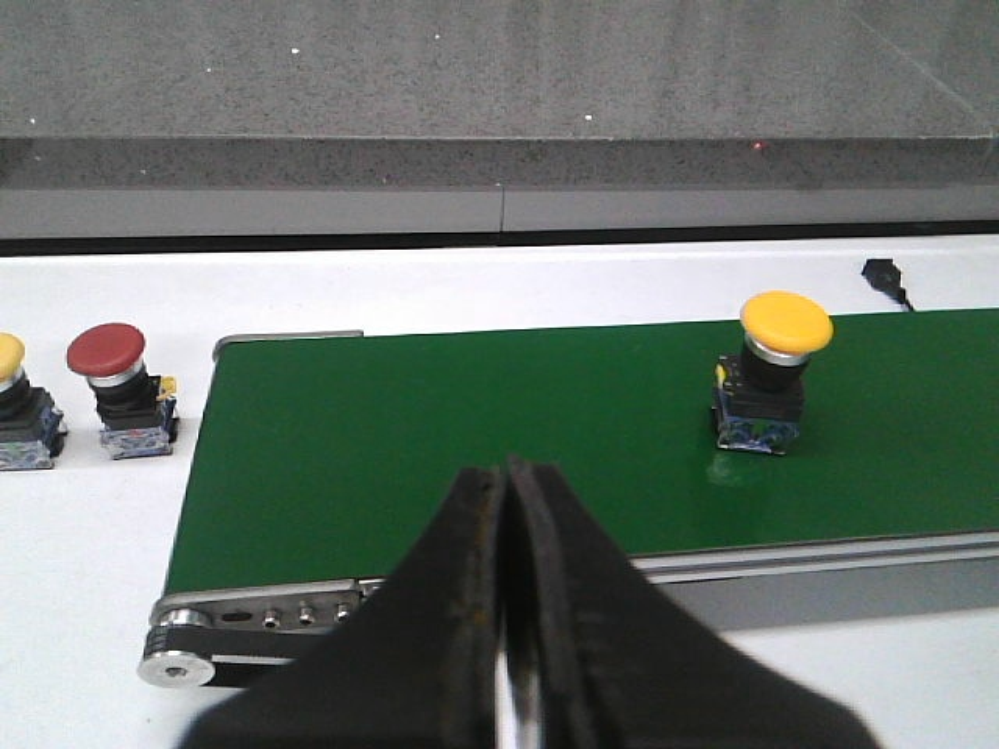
[request] Is the red button at pixel (105, 350) thinner than 60 mm across? Return JSON.
[reply] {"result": true}
[request] To get to the yellow button at pixel (782, 320), must the red button at pixel (105, 350) move right or left in the picture? Return JSON.
[reply] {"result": "right"}
